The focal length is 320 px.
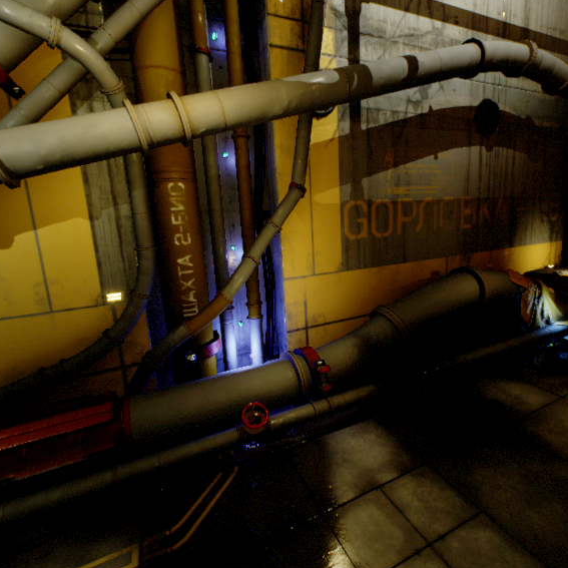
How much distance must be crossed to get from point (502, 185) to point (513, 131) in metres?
1.39

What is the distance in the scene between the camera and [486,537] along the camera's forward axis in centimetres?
310

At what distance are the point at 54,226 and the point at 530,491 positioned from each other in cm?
684

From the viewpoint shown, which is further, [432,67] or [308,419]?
[432,67]

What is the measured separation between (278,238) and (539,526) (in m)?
5.07

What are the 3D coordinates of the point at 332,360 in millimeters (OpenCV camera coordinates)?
(827, 1281, 5437)

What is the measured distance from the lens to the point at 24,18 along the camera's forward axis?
3.45 m

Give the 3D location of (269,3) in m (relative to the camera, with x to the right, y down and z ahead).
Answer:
(-0.22, -4.66, 5.19)

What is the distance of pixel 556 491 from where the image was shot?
138 inches

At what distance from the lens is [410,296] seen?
621 centimetres

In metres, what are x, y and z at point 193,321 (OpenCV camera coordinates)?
(-1.36, 0.56, 4.97)

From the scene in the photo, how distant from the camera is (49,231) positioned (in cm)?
464

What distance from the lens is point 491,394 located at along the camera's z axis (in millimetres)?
5358

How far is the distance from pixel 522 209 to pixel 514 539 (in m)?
8.37

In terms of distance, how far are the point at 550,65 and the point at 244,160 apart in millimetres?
6730

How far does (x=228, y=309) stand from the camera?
585 centimetres

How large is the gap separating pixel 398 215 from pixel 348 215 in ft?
4.32

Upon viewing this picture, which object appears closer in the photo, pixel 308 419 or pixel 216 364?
pixel 308 419

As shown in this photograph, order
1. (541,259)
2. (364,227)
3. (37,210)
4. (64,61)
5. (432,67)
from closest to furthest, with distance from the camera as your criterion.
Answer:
(64,61) → (37,210) → (432,67) → (364,227) → (541,259)

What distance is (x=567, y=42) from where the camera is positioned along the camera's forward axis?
8.17 m

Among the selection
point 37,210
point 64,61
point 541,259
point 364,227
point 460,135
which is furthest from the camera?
point 541,259

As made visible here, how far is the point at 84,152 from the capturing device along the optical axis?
367cm

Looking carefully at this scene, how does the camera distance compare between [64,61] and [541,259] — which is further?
[541,259]
